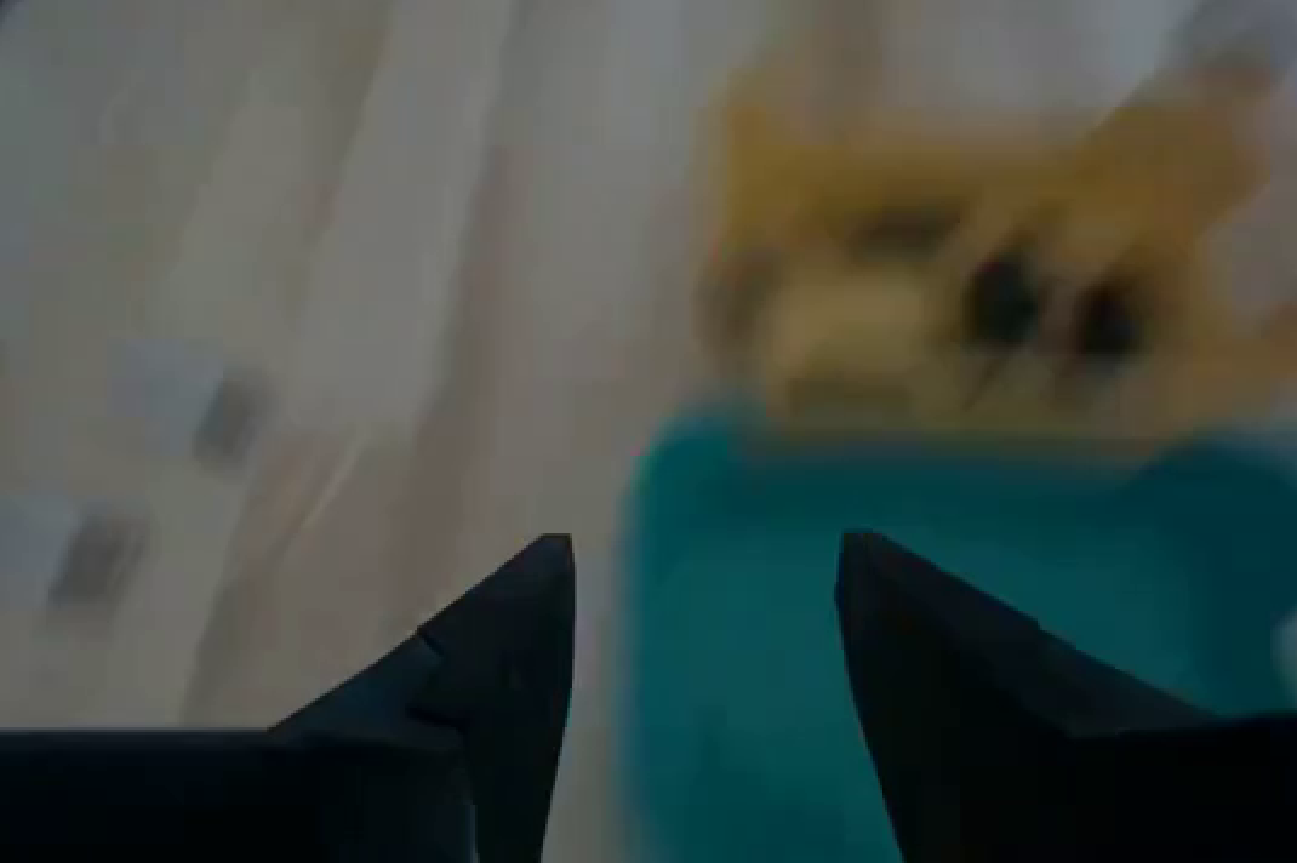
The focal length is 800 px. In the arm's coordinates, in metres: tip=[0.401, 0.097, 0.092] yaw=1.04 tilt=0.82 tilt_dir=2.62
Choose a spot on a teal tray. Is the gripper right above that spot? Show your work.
Teal tray: at (1157, 561)
Spot straight below the gripper: (663, 683)
Error right in the image ≈ 0.127 m
Error up in the image ≈ 0.029 m
Image right, in the arm's axes = (cos(yaw), sin(yaw)) = (cos(1.04), sin(1.04)) = (0.506, 0.862)
Image up, in the arm's axes = (-sin(yaw), cos(yaw)) = (-0.862, 0.506)
Move = error right · image right + error up · image up = 0.127 · (0.506, 0.862) + 0.029 · (-0.862, 0.506) = (0.039, 0.124) m
New position = tip + move = (0.401, 0.097) + (0.039, 0.124) = (0.440, 0.221) m
Distance to move = √(0.039² + 0.124²) = 0.130 m
Lined up (within 0.02 m)? 0.130 ≥ 0.02, so no
